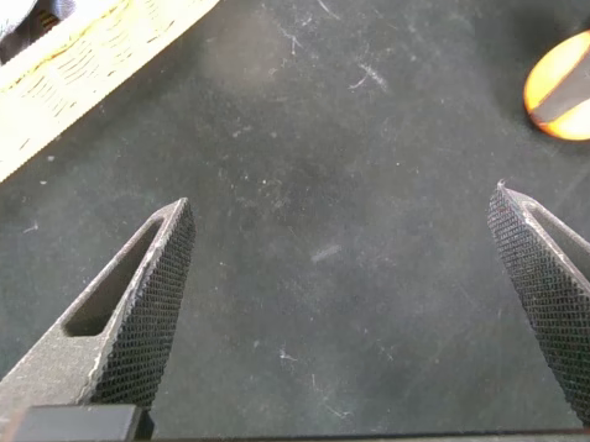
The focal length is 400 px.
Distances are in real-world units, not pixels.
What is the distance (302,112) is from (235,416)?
0.208m

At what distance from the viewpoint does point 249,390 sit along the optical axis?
0.247 meters

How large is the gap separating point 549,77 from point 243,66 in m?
0.217

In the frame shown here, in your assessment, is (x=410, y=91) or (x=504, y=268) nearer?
(x=504, y=268)

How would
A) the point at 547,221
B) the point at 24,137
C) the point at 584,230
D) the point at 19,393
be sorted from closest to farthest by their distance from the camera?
the point at 19,393
the point at 547,221
the point at 24,137
the point at 584,230

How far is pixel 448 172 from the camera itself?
0.290 m

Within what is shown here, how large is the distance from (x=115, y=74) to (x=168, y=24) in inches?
2.07

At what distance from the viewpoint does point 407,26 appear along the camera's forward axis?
0.316 metres

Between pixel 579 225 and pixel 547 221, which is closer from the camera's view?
pixel 547 221

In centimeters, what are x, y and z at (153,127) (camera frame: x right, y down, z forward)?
(-9.9, -6.6, 28.4)

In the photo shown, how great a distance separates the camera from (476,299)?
27.0 centimetres

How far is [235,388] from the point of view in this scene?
247 mm

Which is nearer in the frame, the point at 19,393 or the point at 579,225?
the point at 19,393

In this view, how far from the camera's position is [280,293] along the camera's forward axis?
26.2cm

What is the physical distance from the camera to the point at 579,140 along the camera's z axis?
30.6 centimetres

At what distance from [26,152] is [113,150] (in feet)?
0.177

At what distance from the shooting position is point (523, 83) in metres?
0.314

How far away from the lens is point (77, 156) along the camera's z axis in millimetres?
276

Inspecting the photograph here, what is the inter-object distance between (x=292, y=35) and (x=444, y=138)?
141 millimetres

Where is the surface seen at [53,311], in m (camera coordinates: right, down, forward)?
(-0.149, 0.056, 0.251)

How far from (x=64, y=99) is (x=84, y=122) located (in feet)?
0.067

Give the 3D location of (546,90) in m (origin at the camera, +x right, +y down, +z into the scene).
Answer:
(0.175, -0.091, 0.270)

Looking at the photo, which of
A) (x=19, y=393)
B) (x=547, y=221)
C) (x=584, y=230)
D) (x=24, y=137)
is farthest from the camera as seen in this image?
(x=584, y=230)
